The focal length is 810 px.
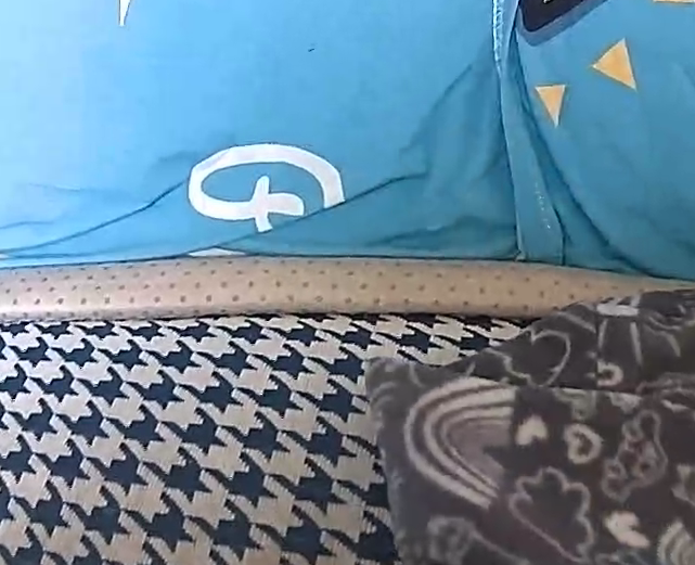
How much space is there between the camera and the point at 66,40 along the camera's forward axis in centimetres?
38.4

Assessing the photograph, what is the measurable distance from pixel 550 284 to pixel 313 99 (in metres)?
0.14

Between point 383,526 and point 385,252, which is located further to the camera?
point 385,252

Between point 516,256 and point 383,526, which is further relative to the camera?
point 516,256

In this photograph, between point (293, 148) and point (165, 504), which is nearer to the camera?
point (165, 504)

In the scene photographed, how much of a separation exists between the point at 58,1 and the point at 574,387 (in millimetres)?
316

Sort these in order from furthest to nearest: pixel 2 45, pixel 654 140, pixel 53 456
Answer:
pixel 2 45, pixel 654 140, pixel 53 456

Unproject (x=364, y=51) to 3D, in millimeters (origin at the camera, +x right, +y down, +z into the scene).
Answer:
(4, -106, 362)

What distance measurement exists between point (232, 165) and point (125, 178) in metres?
0.06

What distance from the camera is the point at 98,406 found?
32.3cm

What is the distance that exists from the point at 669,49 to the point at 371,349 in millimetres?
192

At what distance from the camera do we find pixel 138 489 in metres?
0.28

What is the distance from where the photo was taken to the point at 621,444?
248 mm

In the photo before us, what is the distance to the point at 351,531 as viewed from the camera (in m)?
0.26

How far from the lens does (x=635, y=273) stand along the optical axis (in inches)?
14.38

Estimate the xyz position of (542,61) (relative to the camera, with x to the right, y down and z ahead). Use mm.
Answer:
(83, -102, 350)

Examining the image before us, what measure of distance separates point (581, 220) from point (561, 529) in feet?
0.59

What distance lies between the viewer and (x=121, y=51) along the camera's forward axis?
0.38 meters

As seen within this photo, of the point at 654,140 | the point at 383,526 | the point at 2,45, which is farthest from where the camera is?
the point at 2,45

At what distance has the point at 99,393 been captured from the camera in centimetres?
33.1

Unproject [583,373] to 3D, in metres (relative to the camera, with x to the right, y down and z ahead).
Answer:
(0.085, 0.033, 0.282)

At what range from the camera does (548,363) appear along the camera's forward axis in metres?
0.30

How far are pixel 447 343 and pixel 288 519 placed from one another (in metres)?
0.11
